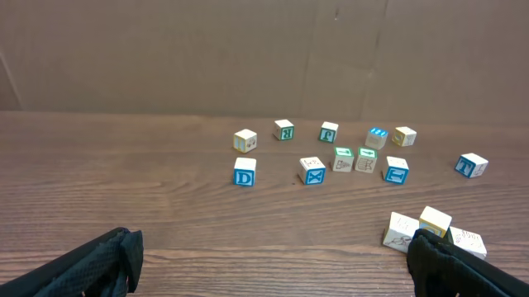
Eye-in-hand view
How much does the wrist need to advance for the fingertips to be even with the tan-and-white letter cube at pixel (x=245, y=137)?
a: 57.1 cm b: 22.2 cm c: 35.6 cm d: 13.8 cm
c
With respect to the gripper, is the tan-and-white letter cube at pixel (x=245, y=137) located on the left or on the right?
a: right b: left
b
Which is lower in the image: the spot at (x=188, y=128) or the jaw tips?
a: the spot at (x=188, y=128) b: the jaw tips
b
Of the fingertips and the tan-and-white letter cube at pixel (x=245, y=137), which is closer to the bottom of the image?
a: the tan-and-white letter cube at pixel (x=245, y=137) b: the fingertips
b
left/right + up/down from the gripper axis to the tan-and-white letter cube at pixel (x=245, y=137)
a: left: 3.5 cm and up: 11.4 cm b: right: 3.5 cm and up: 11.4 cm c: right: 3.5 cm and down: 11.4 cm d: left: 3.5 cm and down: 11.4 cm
d
